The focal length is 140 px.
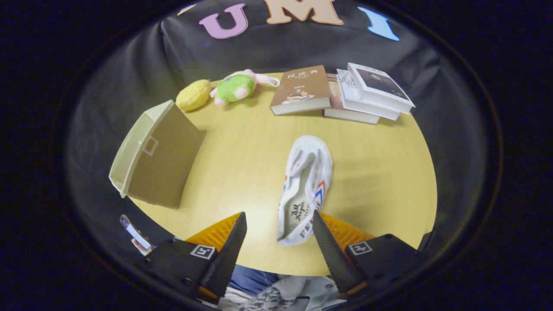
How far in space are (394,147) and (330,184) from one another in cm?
22.3

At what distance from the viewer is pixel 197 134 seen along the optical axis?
0.369 meters

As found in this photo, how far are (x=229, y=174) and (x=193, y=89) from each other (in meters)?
0.460

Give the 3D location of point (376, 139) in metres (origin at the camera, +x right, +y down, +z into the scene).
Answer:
(0.252, -0.064, 0.307)

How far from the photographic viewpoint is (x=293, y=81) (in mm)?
402

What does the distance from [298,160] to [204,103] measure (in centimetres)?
51.1

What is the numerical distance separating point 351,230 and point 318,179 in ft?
0.457

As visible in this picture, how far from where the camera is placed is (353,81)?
326mm

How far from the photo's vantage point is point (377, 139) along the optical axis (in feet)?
1.004

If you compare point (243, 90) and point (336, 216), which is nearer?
point (336, 216)

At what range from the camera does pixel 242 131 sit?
15.21 inches

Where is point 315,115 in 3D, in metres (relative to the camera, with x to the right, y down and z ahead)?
(0.102, -0.149, 0.378)

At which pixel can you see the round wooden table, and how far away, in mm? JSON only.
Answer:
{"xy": [380, 172], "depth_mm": 265}

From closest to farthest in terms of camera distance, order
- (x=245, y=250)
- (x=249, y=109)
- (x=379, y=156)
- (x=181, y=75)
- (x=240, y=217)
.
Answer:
(x=240, y=217) → (x=245, y=250) → (x=379, y=156) → (x=249, y=109) → (x=181, y=75)

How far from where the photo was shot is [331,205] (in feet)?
0.840

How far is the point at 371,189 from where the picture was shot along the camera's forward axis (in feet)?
0.827

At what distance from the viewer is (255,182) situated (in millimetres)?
307

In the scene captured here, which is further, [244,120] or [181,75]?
[181,75]
